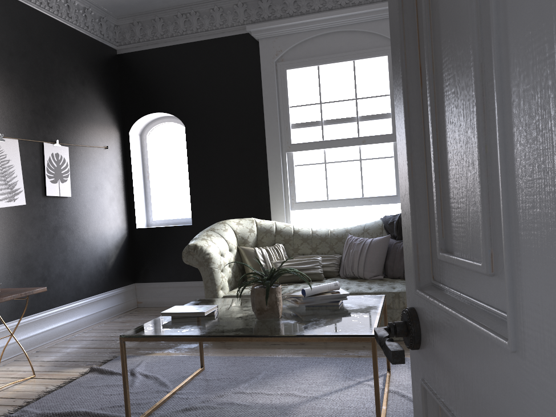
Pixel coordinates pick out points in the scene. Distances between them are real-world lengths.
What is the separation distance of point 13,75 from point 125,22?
7.13 feet

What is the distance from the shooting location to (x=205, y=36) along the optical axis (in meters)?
6.61

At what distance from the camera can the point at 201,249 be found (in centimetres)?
492

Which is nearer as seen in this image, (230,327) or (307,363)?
(230,327)

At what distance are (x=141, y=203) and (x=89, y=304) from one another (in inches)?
67.0

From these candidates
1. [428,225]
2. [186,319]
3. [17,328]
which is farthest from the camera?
[17,328]

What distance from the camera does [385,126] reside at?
5.97 metres

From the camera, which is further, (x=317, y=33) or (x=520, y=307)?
(x=317, y=33)

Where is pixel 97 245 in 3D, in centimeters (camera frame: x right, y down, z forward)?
(-221, 45, 620)

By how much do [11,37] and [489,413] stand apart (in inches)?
223

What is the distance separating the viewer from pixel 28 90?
5.24 m

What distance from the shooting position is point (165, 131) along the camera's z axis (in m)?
7.16

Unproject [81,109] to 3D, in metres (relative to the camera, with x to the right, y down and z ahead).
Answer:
(-2.35, -1.18, 6.09)

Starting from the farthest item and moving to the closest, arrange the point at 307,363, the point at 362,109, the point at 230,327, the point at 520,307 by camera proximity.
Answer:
1. the point at 362,109
2. the point at 307,363
3. the point at 230,327
4. the point at 520,307

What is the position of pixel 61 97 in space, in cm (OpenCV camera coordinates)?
(-245, -125, 575)

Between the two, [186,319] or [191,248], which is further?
[191,248]

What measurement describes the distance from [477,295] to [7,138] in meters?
5.19

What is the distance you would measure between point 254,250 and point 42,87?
2.87 metres

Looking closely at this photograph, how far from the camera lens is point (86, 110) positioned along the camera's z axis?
618 centimetres

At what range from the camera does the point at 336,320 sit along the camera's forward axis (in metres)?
2.88

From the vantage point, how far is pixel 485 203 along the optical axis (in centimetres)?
63

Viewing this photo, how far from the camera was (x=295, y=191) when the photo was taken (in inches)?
248

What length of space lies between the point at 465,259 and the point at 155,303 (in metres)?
6.53
